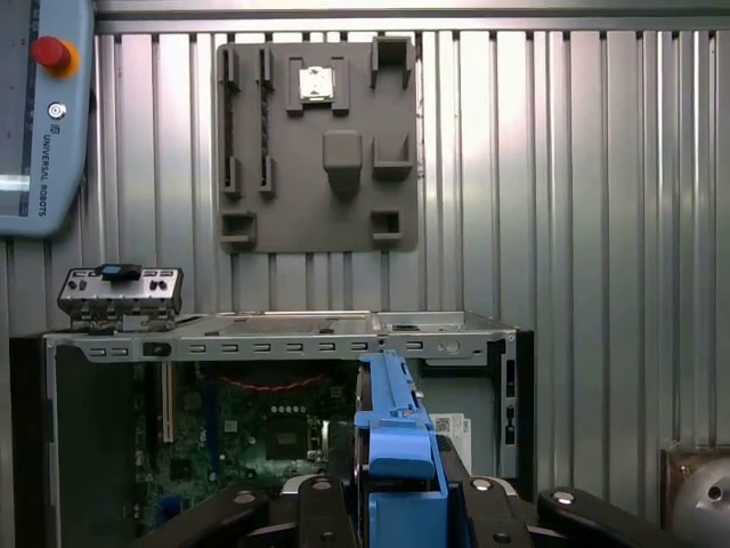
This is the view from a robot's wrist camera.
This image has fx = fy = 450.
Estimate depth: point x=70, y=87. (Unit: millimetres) 437 millimetres
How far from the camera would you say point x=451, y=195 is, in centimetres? 48.3 centimetres
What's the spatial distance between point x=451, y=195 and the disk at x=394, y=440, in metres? 0.392 metres
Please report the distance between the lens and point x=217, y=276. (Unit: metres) 0.480 metres
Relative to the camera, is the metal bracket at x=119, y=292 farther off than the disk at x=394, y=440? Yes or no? yes
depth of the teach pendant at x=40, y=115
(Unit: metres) 0.436 metres
